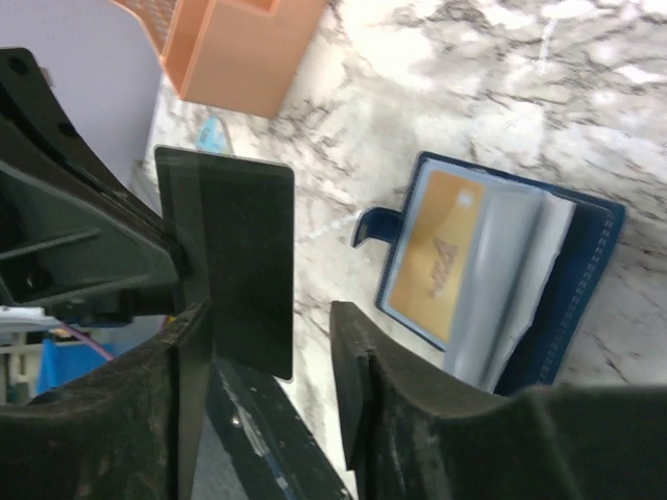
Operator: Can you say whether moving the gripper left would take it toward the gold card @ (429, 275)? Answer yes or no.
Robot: no
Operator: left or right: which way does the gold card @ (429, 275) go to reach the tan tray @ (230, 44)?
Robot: left
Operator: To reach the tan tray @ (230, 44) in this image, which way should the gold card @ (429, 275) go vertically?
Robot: up
